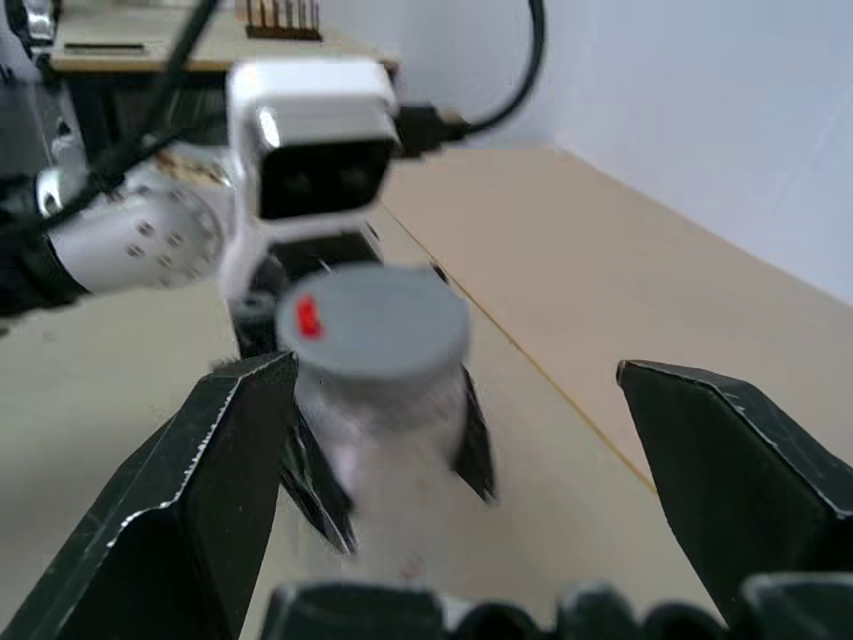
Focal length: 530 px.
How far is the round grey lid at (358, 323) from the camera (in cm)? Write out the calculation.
Physical size: about 4.8 cm
Edges: (276, 323), (467, 323)
Size in pixels = 467 - 276 = 191 px
Distance from the camera = focal length * physical size / size in pixels = 530 * 4.8 / 191 = 13.3 cm
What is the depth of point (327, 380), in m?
0.121
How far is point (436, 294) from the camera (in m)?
0.144
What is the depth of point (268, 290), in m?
0.186
